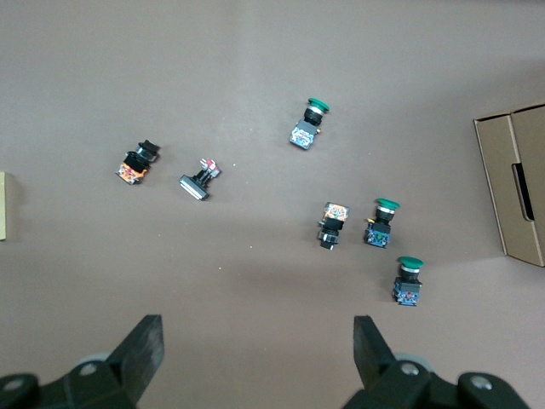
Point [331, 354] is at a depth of five hundred ninety-two millimetres.
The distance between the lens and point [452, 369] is five hundred ninety millimetres.
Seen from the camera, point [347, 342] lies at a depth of five hundred eighty-nine millimetres.
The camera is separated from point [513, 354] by five hundred eighty-five millimetres.
